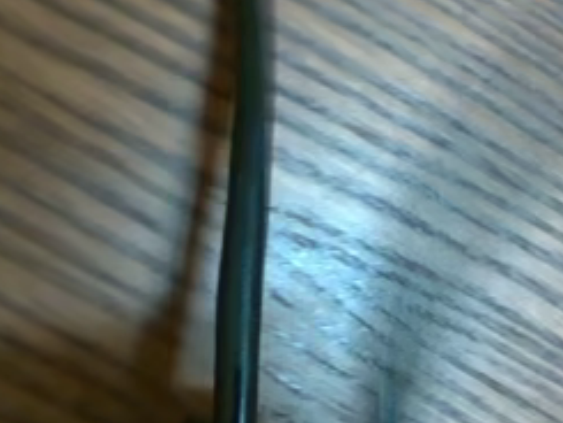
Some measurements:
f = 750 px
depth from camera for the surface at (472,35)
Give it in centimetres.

11 centimetres

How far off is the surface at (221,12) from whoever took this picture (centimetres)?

10 centimetres

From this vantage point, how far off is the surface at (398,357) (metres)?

0.11 metres

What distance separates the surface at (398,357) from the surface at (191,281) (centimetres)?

3 centimetres

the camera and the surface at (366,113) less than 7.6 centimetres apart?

no

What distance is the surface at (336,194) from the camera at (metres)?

0.11 metres

